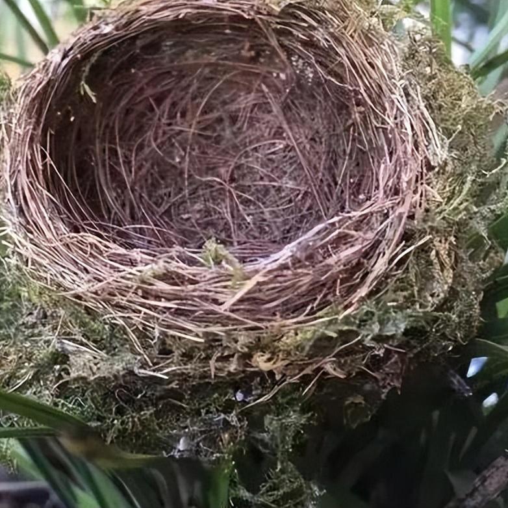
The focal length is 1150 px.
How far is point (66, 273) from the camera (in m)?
0.258
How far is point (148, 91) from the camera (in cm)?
34.3
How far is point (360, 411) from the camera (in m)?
0.252
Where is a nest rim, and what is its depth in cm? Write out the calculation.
Position in the image: (216, 269)
Endpoints: (10, 225), (435, 128)
Size in the image = sqrt((435 - 10)^2 + (225 - 128)^2) = 436 px
True size: about 10.0 cm
Depth = focal length * true size / size in the image = 1150 * 10.0 / 436 = 26.4 cm
